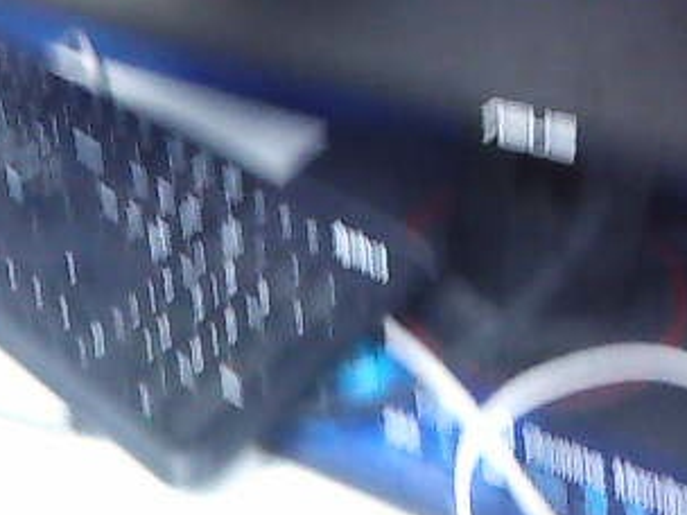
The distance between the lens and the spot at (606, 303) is 44 centimetres.
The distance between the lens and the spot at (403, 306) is 44 centimetres.
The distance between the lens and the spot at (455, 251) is 45 centimetres.
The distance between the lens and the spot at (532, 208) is 41 centimetres.
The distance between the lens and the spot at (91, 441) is 42 centimetres.
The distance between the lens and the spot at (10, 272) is 44 centimetres.
